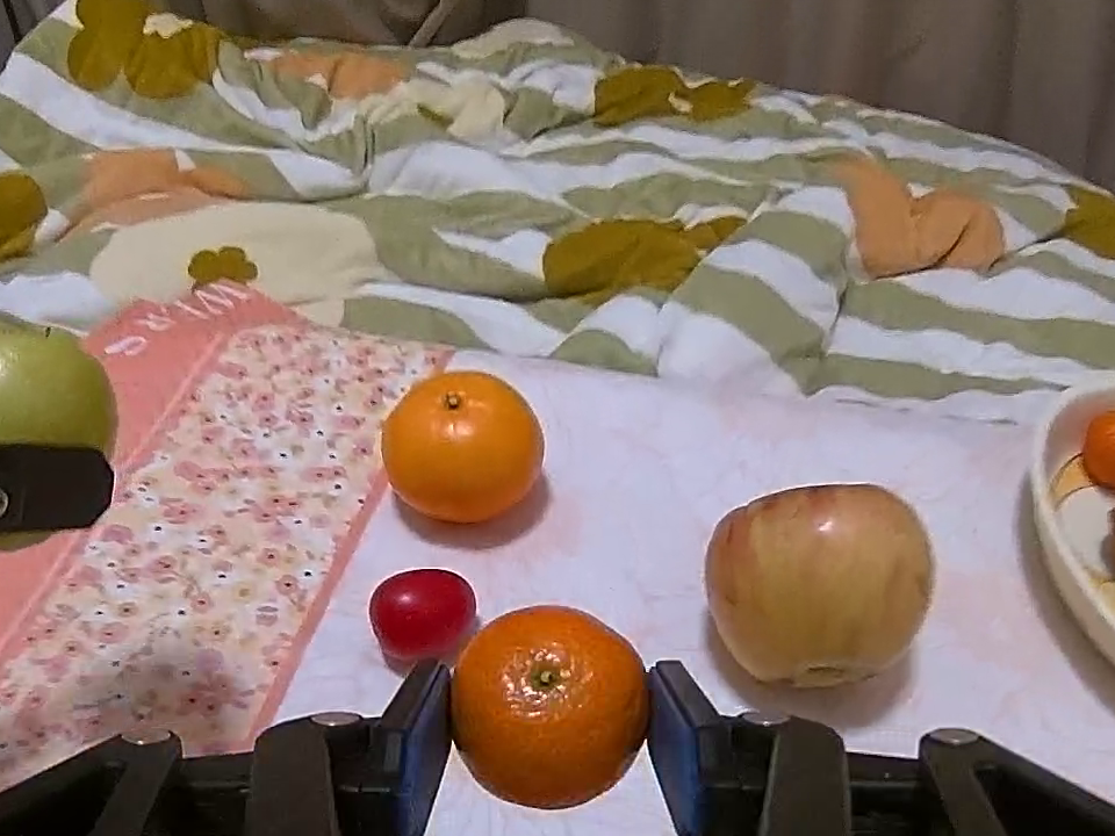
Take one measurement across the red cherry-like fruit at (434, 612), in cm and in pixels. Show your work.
Real span ~ 3.5 cm
Endpoints: (371, 622), (477, 606)
Span in pixels = sqrt((477 - 371)**2 + (622 - 606)**2) = 107 px
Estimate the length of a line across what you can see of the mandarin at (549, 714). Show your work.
Real span ~ 3.2 cm
Endpoints: (549, 606), (549, 808)
Span in pixels = 808 - 606 = 202 px
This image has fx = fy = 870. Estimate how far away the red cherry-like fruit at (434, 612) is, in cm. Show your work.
Distance from the camera = focal length * real span / span in pixels = 870 * 3.5 / 107 = 28.5 cm
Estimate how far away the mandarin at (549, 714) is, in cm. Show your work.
Distance from the camera = focal length * real span / span in pixels = 870 * 3.2 / 202 = 13.8 cm
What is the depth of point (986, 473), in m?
0.354
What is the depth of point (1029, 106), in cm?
124.8
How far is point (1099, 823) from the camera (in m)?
0.068
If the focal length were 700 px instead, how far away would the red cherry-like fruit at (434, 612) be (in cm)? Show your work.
Distance from the camera = focal length * real span / span in pixels = 700 * 3.5 / 107 = 22.9 cm
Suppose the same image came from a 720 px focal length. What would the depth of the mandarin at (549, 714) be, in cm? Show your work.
Distance from the camera = focal length * real span / span in pixels = 720 * 3.2 / 202 = 11.4 cm
